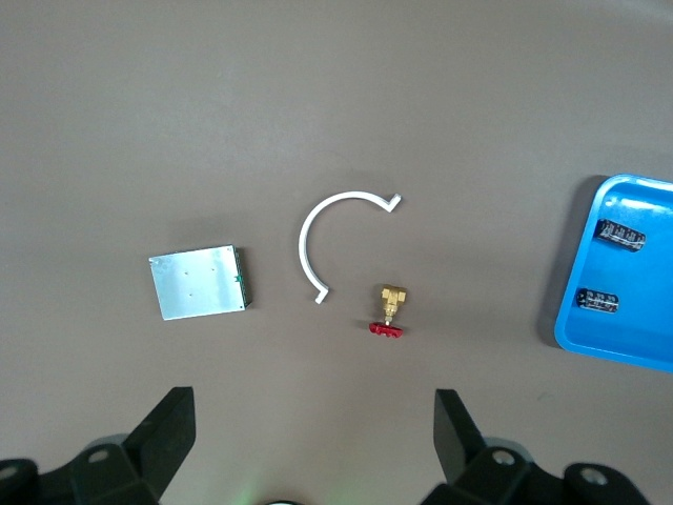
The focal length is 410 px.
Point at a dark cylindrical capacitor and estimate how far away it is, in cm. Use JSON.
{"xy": [613, 231], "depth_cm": 56.7}
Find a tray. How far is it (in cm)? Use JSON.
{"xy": [634, 336], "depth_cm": 61.9}
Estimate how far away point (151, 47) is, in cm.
58.3
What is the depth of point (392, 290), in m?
0.607
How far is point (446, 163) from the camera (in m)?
0.591
